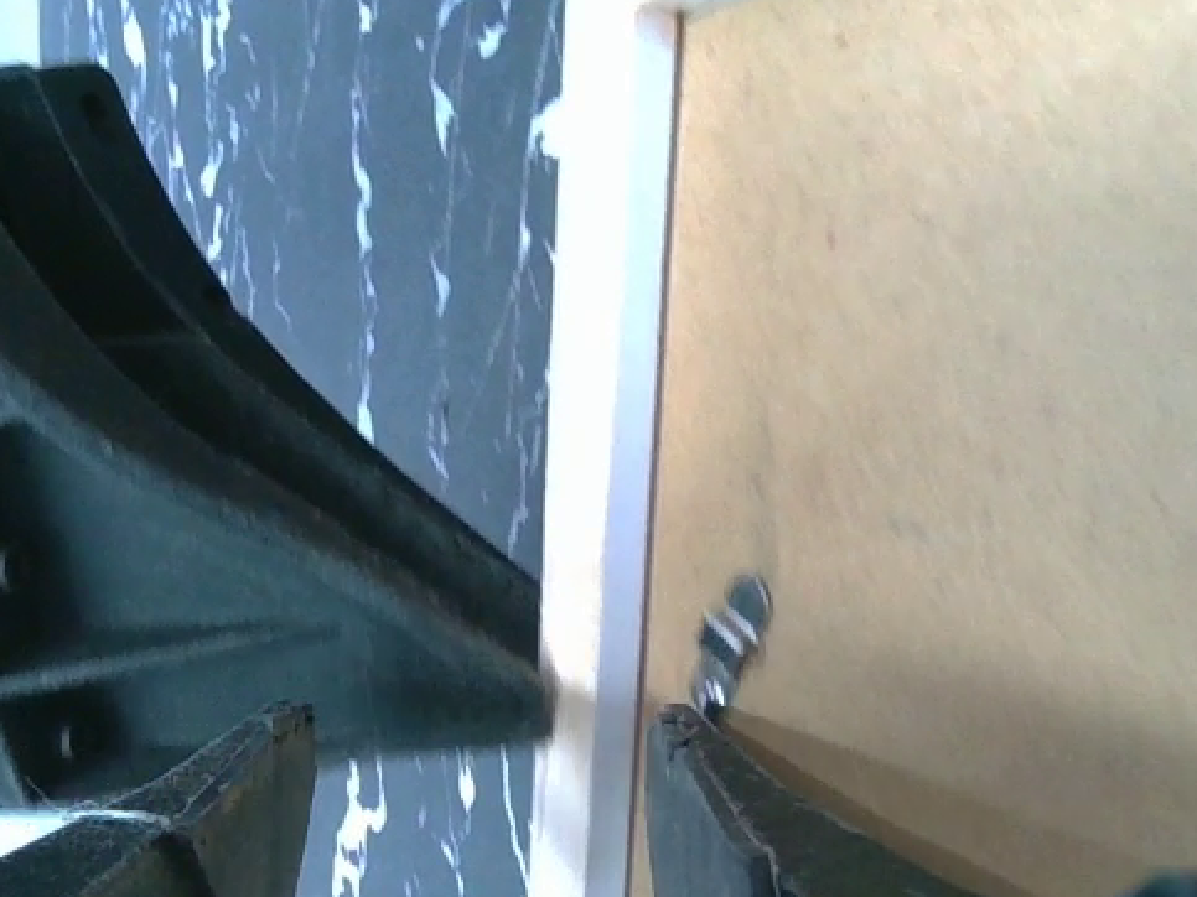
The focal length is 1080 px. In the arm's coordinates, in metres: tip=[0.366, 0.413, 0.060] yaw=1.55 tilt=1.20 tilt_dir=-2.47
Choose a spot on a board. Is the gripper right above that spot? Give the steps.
Board: at (1163, 365)
Spot straight below the gripper: (629, 706)
Gap right in the picture: about 0.078 m
Gap up in the picture: about 0.042 m
Picture right, in the arm's axes = (cos(yaw), sin(yaw)) = (cos(1.55), sin(1.55)) = (0.021, 1.000)
Picture up, in the arm's axes = (-sin(yaw), cos(yaw)) = (-1.000, 0.021)
Move = gap right * picture right + gap up * picture up = 0.078 * (0.021, 1.000) + 0.042 * (-1.000, 0.021) = (-0.040, 0.079) m
New position = tip + move = (0.366, 0.413) + (-0.040, 0.079) = (0.326, 0.492) m
Length of the move = sqrt((-0.040)^2 + 0.079^2) = 0.089 m
Lined up (within 0.02 m)? 0.089 >= 0.02, so no
